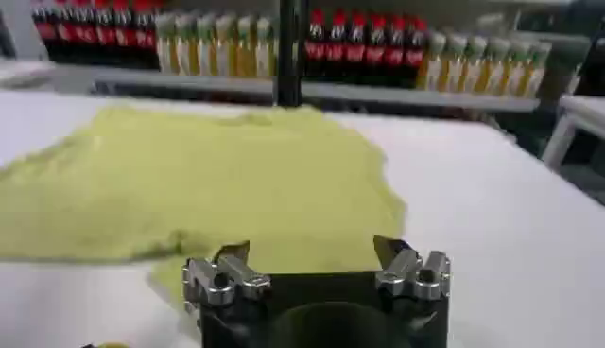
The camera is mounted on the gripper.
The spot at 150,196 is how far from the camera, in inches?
13.1

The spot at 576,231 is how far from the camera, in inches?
13.4

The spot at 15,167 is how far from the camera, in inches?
13.8

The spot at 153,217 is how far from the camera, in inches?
12.0

